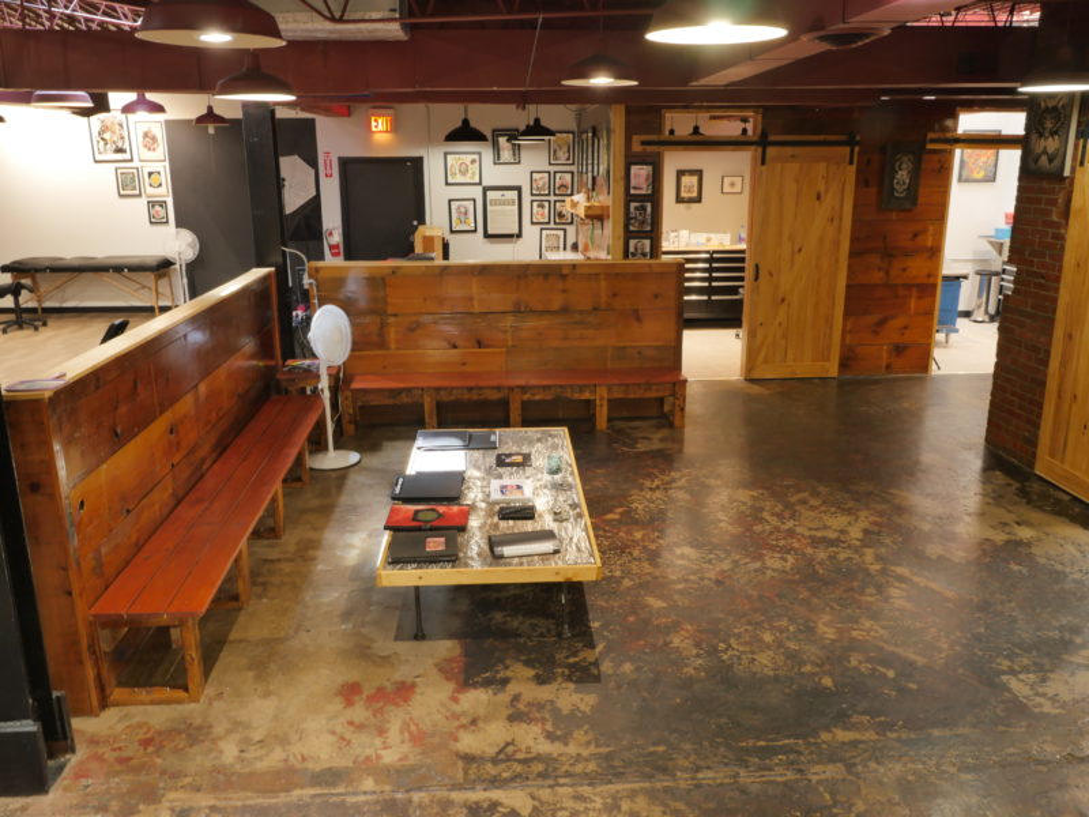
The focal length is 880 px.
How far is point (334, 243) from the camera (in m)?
12.142
